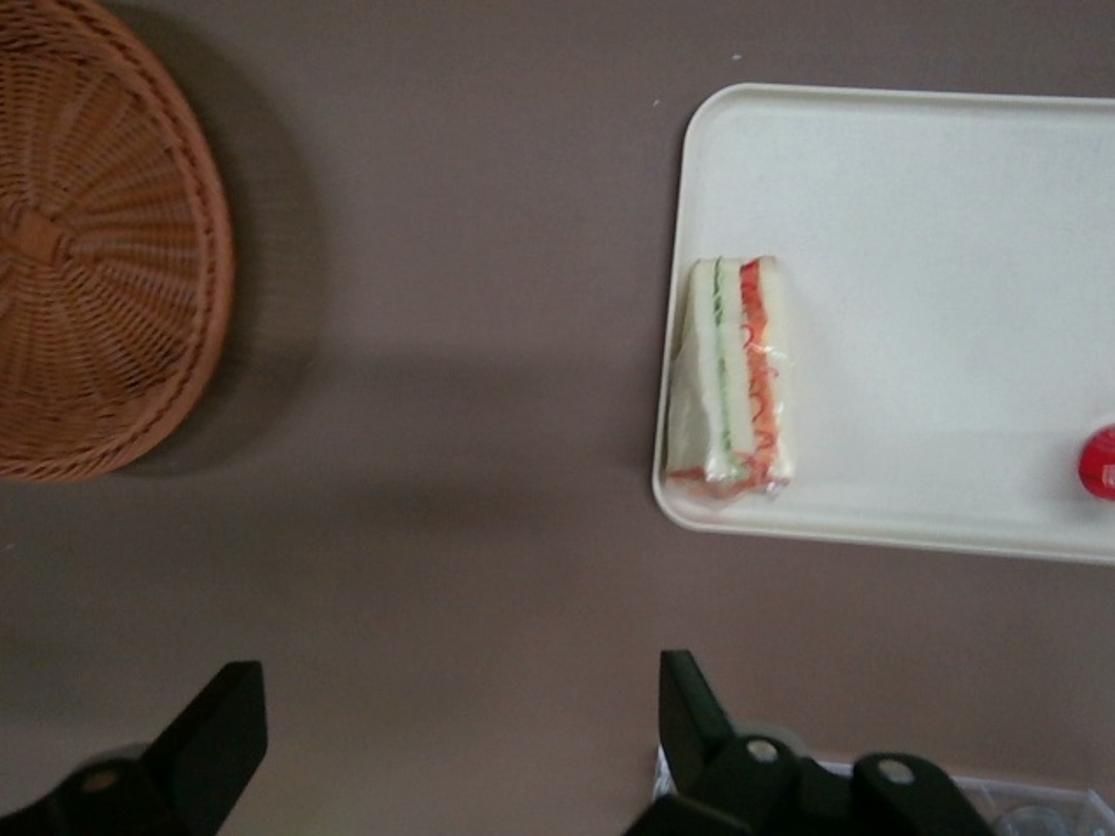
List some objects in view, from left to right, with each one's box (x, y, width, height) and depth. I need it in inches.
- brown wicker basket: [0, 0, 233, 481]; 16.7 in
- white tray: [653, 85, 462, 478]; 15.7 in
- wrapped sandwich: [666, 256, 127, 242]; 14.9 in

